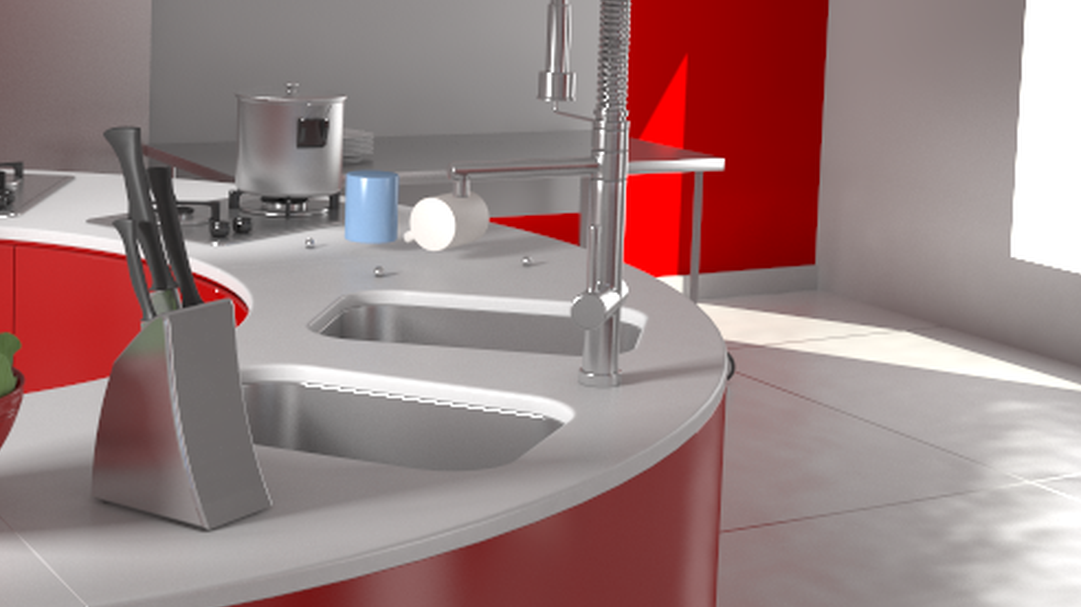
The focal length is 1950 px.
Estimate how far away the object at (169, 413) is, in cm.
171.0
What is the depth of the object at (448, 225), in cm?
292.7
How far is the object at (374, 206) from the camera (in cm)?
297.6
